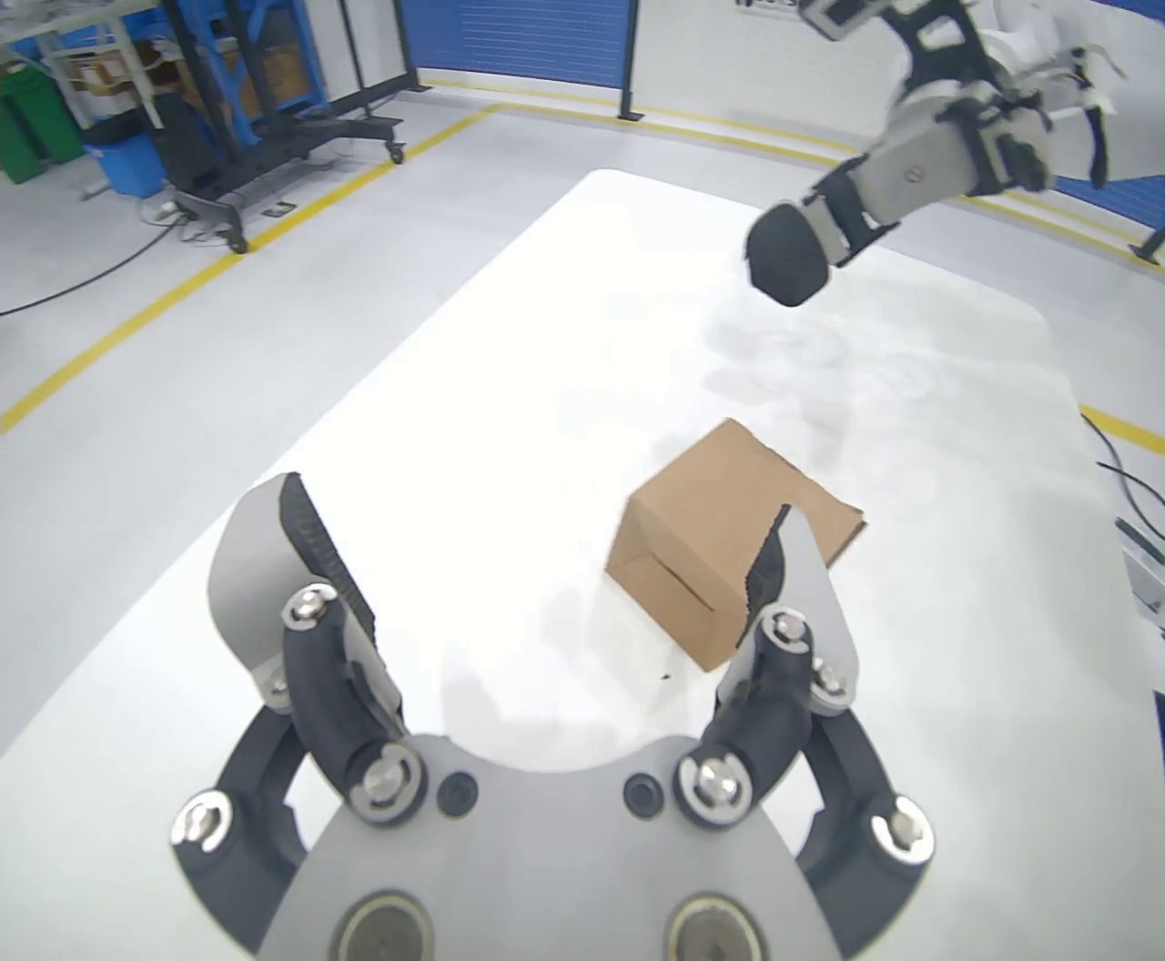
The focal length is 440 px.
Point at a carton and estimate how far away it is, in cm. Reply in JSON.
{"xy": [729, 554], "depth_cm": 18.9}
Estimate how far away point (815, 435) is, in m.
0.338
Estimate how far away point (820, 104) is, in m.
2.124
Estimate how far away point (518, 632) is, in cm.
23.8
